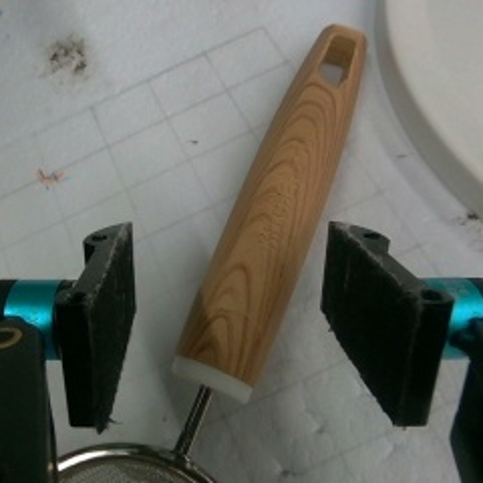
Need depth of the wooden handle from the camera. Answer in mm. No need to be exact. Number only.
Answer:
108
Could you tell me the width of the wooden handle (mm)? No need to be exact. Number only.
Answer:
22
